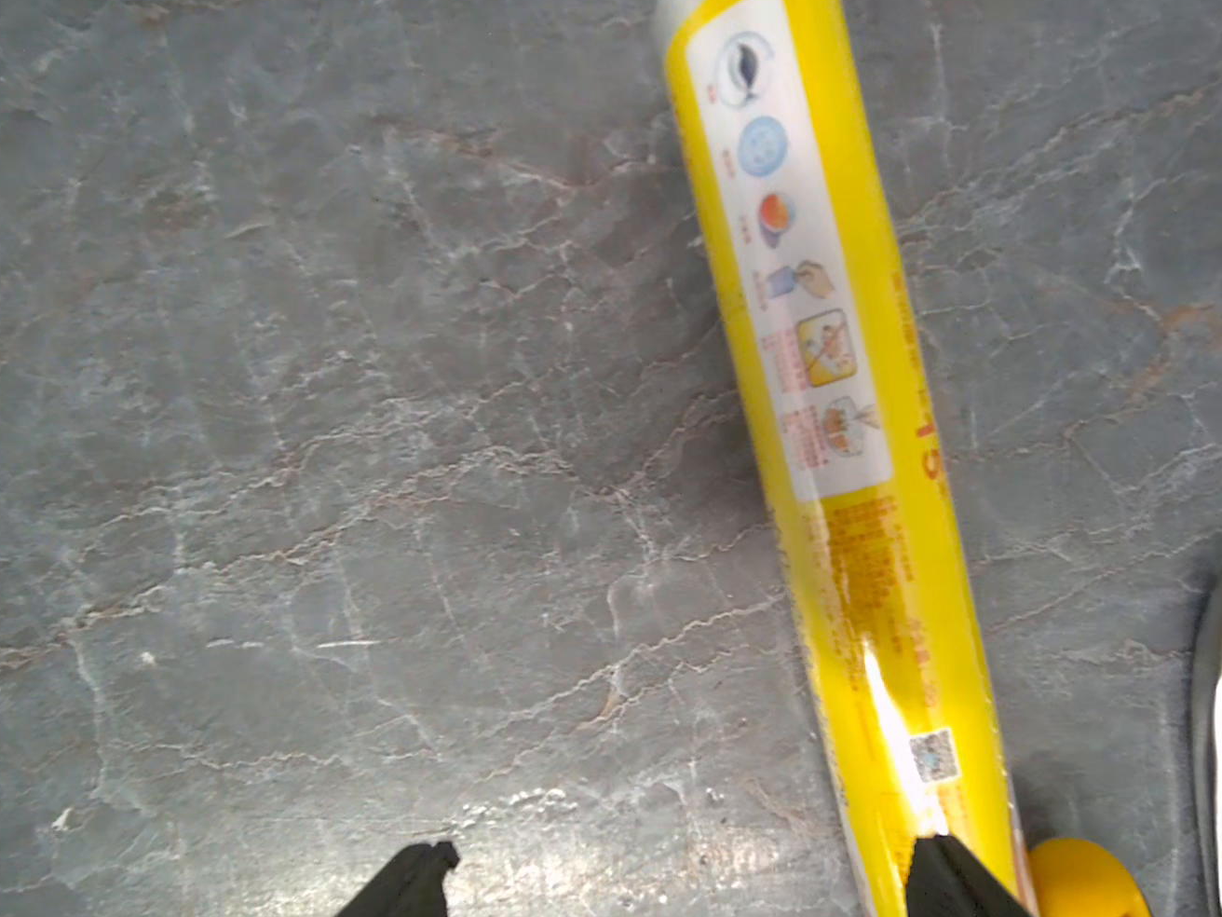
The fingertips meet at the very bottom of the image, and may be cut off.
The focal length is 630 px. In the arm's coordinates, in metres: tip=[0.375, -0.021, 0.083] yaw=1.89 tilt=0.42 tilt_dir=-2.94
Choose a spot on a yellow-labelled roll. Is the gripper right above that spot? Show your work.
Yellow-labelled roll: pixel (801, 243)
Going straight down, the gripper lands at: (661, 724)
Gap right in the image ≈ 0.026 m
Gap up in the image ≈ 0.103 m
Image right, in the arm's axes = (cos(yaw), sin(yaw)) = (cos(1.89), sin(1.89)) = (-0.314, 0.949)
Image up, in the arm's axes = (-sin(yaw), cos(yaw)) = (-0.949, -0.314)
Move = gap right × image right + gap up × image up = 0.026 × (-0.314, 0.949) + 0.103 × (-0.949, -0.314) = (-0.106, -0.008) m
Target = tip + move = (0.375, -0.021) + (-0.106, -0.008) = (0.269, -0.029) m
Distance to move = √((-0.106)² + (-0.008)²) = 0.106 m
Lined up (within 0.02 m)? 0.106 ≥ 0.02, so no
